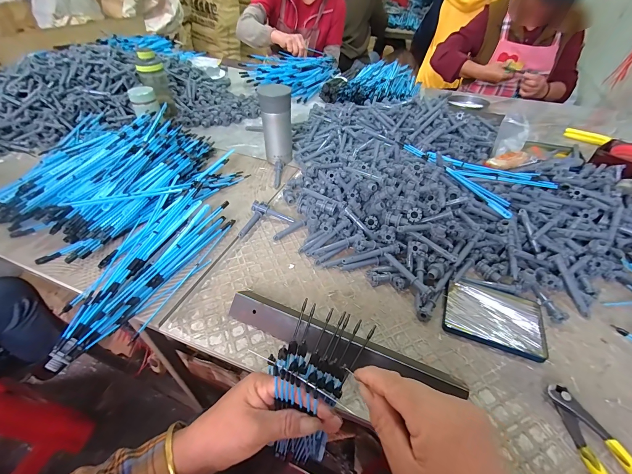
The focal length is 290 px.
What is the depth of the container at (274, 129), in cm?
70.3
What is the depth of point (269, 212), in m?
0.559
